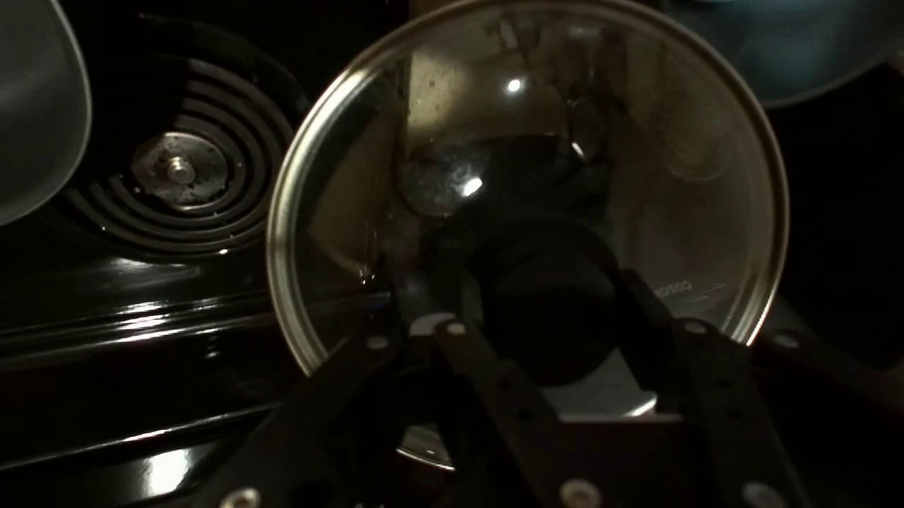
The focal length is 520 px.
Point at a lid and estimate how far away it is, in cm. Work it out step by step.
Position in the image: (525, 110)
Edges: (275, 195), (780, 159)
Span in the image = sqrt((780 - 275)**2 + (195 - 159)**2) = 506 px
Actual span ~ 17.8 cm
Distance from the camera = focal length * actual span / span in the image = 520 * 17.8 / 506 = 18.3 cm
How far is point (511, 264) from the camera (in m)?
0.15
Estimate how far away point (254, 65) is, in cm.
30.6
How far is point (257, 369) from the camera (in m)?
0.44
